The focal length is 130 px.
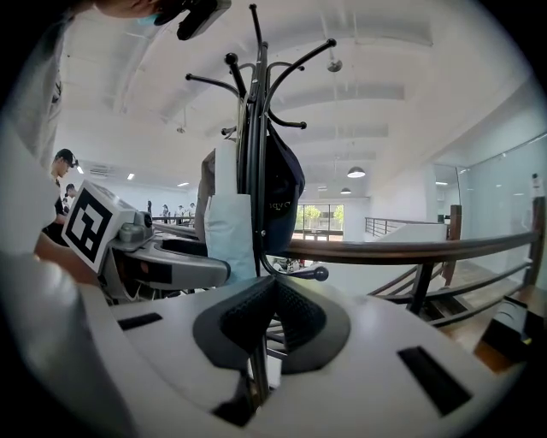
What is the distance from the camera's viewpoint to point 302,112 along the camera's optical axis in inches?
107.76

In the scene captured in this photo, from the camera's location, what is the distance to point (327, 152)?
4.191 metres

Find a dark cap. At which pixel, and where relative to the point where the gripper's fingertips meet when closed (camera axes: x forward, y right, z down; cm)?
[281,198], offset (15.9, 2.1, -9.0)

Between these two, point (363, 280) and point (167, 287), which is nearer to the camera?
point (167, 287)

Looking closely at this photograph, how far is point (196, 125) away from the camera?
9.295 ft

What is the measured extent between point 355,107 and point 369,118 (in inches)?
22.72

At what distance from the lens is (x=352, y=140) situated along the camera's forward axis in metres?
3.397

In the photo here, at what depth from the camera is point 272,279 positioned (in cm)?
9.7

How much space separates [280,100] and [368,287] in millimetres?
4123

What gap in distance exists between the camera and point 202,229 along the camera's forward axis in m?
0.290

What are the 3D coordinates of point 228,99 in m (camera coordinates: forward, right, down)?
(2.253, -1.053, -2.640)

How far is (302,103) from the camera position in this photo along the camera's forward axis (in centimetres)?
247.6

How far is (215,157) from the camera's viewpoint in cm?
17.2

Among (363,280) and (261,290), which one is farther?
(363,280)

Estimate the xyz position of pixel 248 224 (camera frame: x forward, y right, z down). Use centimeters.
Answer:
(17.1, -3.6, 1.2)

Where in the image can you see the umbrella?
[226, 222]

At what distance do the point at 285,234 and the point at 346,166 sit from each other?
547.6 centimetres

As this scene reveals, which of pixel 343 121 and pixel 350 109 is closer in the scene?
pixel 350 109

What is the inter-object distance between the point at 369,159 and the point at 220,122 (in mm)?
5207

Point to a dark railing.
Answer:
(410, 247)
